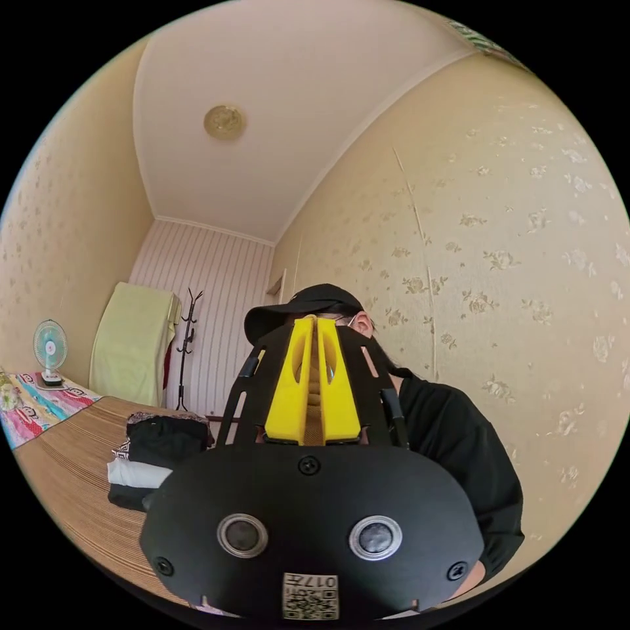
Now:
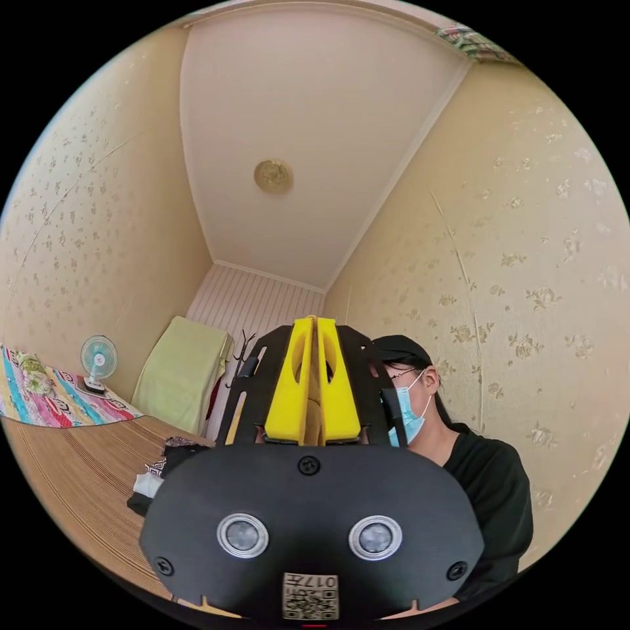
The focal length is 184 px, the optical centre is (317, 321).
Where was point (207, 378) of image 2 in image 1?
[158, 345]
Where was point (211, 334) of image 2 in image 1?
[157, 297]
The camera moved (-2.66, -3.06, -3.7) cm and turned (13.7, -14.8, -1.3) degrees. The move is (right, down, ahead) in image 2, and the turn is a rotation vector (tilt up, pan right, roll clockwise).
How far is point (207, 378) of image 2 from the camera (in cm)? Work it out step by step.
Same point in image 1: (158, 345)
Lens distortion: too large to triangulate
Depth ≈ 201.0 cm
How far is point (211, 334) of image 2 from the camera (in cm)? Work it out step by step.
Same point in image 1: (157, 297)
Lens distortion: too large to triangulate
Depth ≈ 232.8 cm
